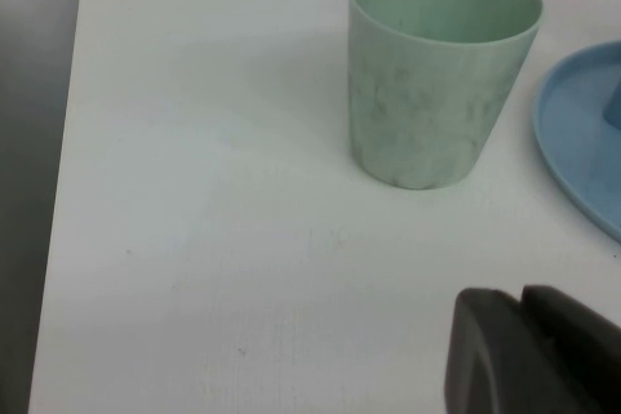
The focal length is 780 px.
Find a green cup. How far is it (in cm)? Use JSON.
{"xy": [439, 69], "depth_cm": 31.0}
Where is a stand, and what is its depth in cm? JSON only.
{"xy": [572, 139], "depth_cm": 39.8}
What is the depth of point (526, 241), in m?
0.344
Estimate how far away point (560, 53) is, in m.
0.468
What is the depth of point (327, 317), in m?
0.312
